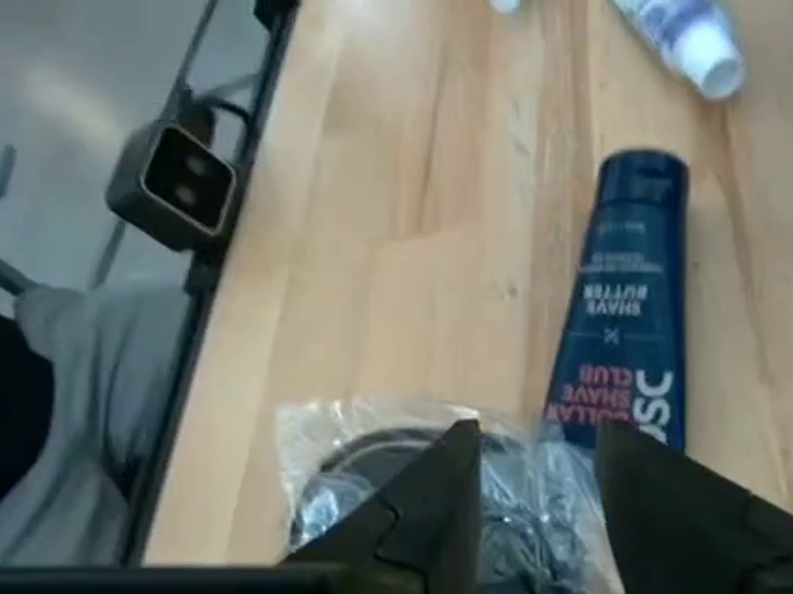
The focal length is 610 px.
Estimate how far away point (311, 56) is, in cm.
34.2
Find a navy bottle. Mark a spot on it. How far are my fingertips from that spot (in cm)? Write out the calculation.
Where the fingertips would meet: at (536, 441), depth ≈ 10.9 cm
Navy bottle: at (618, 365), depth ≈ 16.9 cm
Forward = object depth - fingertip depth = 16.9 - 10.9 = 6.0 cm
Right of the fingertips ≈ 2.9 cm
Down from the fingertips ≈ -1.1 cm
Straight-line distance = sqrt(forward^2 + right^2 + down^2) = sqrt(6.0^2 + 2.9^2 + (-1.1)^2) = 6.8 cm
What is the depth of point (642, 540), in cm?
8.3
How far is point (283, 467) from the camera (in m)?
0.21
